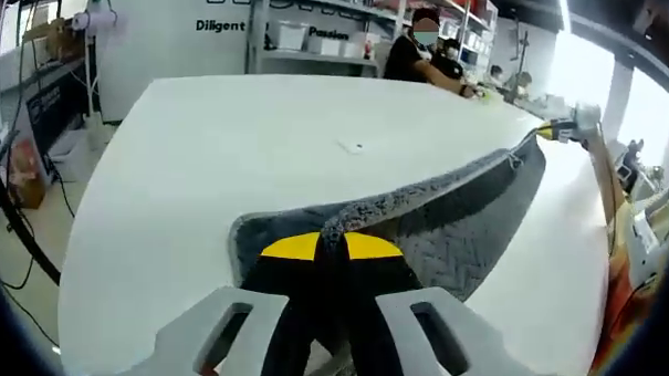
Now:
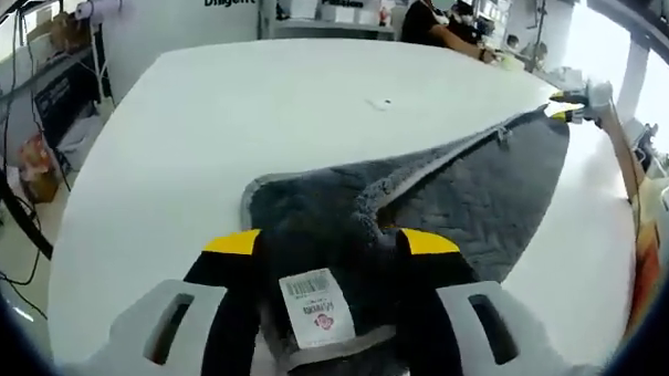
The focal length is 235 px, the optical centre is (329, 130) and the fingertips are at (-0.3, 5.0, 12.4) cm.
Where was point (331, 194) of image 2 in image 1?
[302, 230]
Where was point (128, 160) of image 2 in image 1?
[130, 189]
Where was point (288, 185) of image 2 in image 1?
[266, 222]
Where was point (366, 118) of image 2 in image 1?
[340, 160]
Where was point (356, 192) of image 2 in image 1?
[323, 226]
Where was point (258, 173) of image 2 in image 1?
[242, 211]
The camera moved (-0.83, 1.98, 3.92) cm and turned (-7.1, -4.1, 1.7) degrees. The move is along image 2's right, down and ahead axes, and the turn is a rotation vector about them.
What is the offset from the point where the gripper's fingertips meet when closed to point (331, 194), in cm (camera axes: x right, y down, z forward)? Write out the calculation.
Same point in image 1: (302, 230)
Lens distortion: small
Without the rotation = (302, 230) rotated by (7.1, 4.1, -1.7) degrees = (322, 197)
Disparity in x = 322 − 331 = -9 px, too small to triangulate
Depth by eye ≈ 20.8 cm
Right of the camera = (x − centre x) × depth / focal length = (331 − 329) × 20.8 / 235 = 0.2 cm
Down from the camera = (y − centre y) × depth / focal length = (194 − 130) × 20.8 / 235 = 5.7 cm
Offset = (right, down, depth) − fingertips = (0.2, 5.7, 20.8) − (-0.3, 5.0, 12.4) = (0.5, 0.7, 8.4) cm
If I closed now, would that point be between the fingertips? no
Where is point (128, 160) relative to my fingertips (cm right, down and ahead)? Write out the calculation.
Same point in image 1: (130, 189)
Lens distortion: too large to triangulate
Depth by eye ≈ 20.1 cm
Right of the camera ≈ -23.8 cm
Down from the camera ≈ 3.6 cm
Offset = (right, down, depth) − fingertips = (-23.8, 3.6, 20.1) − (-0.3, 5.0, 12.4) = (-23.5, -1.4, 7.7) cm
If I closed now, would that point be between the fingertips? no
